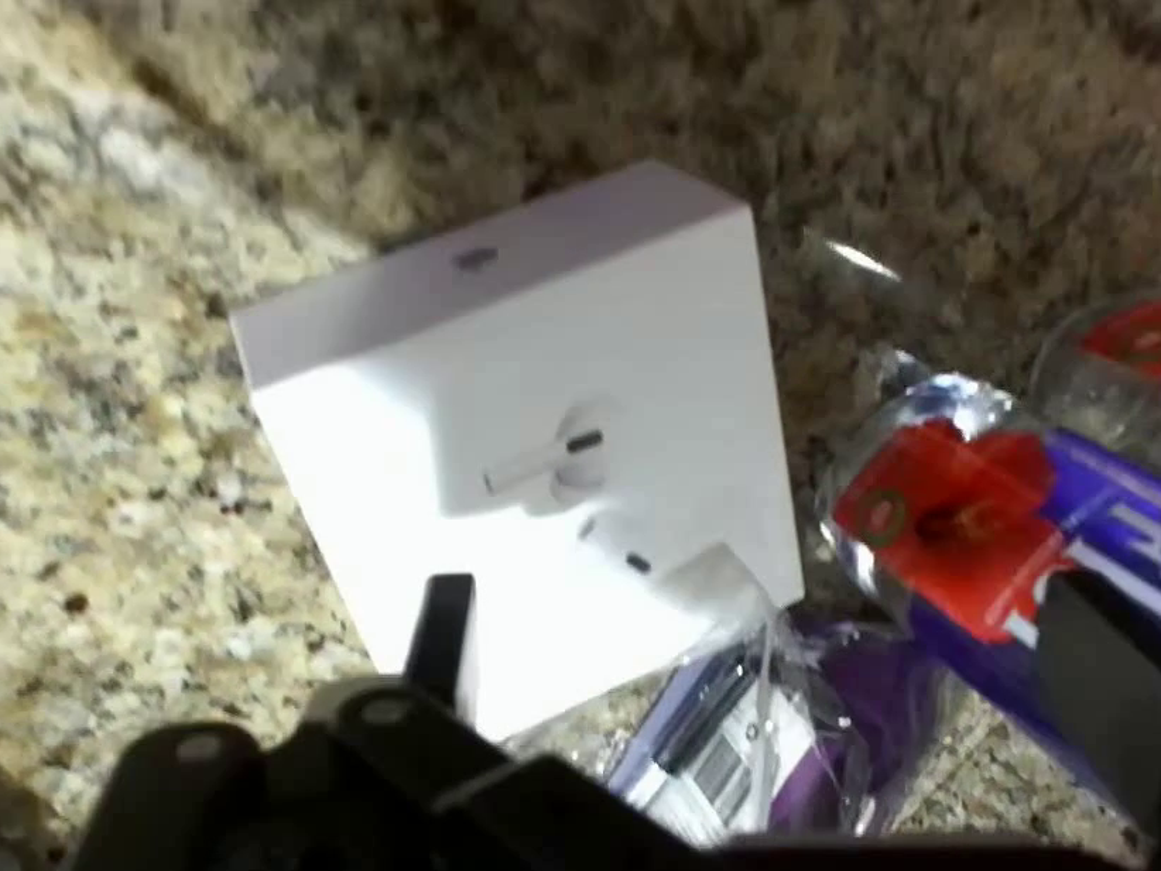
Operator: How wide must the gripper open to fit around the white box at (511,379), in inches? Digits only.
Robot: 4
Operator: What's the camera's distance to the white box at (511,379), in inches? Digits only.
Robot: 8
